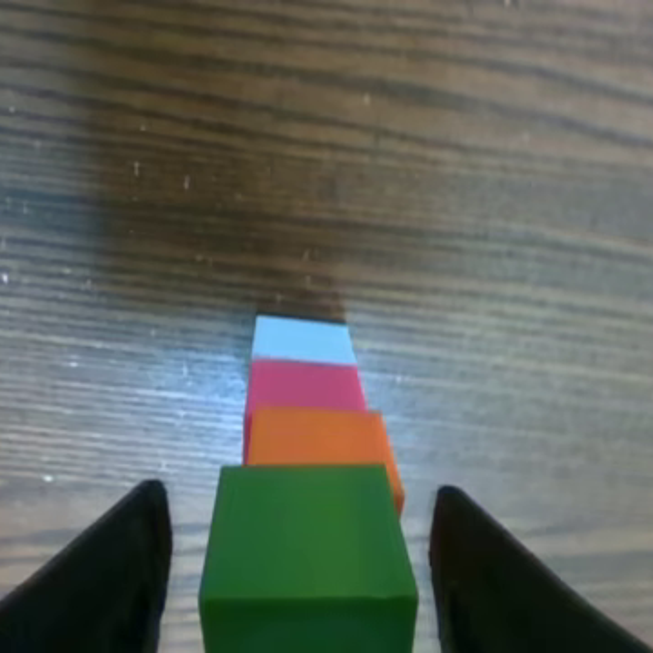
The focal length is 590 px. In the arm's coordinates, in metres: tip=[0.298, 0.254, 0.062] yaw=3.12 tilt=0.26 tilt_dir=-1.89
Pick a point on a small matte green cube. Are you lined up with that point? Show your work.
Small matte green cube: pixel (309, 583)
Going straight down, the gripper lands at: (302, 508)
Error right in the image ≈ 0.001 m
Error up in the image ≈ 0.009 m, ignoring height (the point only appears below the landing spot because of the viewpoint)
Image right, in the arm's axes = (cos(yaw), sin(yaw)) = (cos(3.12), sin(3.12)) = (-1.000, 0.022)
Image up, in the arm's axes = (-sin(yaw), cos(yaw)) = (-0.022, -1.000)
Move = error right · image right + error up · image up = 0.001 · (-1.000, 0.022) + 0.009 · (-0.022, -1.000) = (-0.001, -0.009) m
Goal = tip + move = (0.298, 0.254) + (-0.001, -0.009) = (0.297, 0.245) m
Distance to move = √((-0.001)² + (-0.009)²) = 0.009 m
Lined up (within 0.02 m)? 0.009 < 0.02, so yes
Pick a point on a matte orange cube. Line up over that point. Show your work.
Matte orange cube: pixel (302, 436)
Going straight down, the gripper lands at: (302, 508)
Error right in the image ≈ 0.000 m
Error up in the image ≈ 0.006 m
Image right, in the arm's axes = (cos(yaw), sin(yaw)) = (cos(3.12), sin(3.12)) = (-1.000, 0.022)
Image up, in the arm's axes = (-sin(yaw), cos(yaw)) = (-0.022, -1.000)
Move = error right · image right + error up · image up = 0.000 · (-1.000, 0.022) + 0.006 · (-0.022, -1.000) = (0.000, -0.006) m
Goal = tip + move = (0.298, 0.254) + (0.000, -0.006) = (0.298, 0.248) m
Distance to move = √(0.000² + (-0.006)²) = 0.006 m
Lined up before the move (within 0.02 m)? 0.006 < 0.02, so yes
